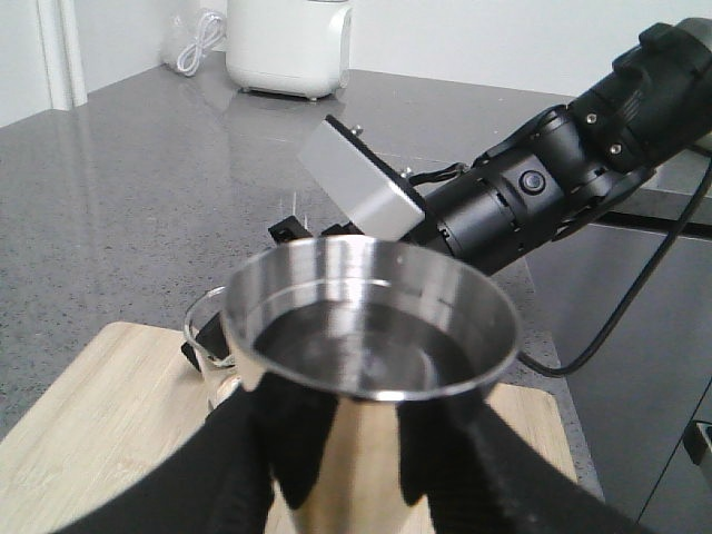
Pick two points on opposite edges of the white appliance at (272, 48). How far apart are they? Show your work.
True size ~ 20.4 cm
Opposite edges: (227, 47), (348, 50)
Size in the image = sqrt((348 - 227)**2 + (50 - 47)**2) = 121 px
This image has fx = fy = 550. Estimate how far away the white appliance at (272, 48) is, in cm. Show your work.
Distance from the camera = focal length * true size / size in the image = 550 * 20.4 / 121 = 92.7 cm
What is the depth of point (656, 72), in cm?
27.4
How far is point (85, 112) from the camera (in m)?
0.746
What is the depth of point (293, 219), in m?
0.332
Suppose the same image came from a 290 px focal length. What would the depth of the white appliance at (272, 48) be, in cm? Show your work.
Distance from the camera = focal length * true size / size in the image = 290 * 20.4 / 121 = 48.9 cm
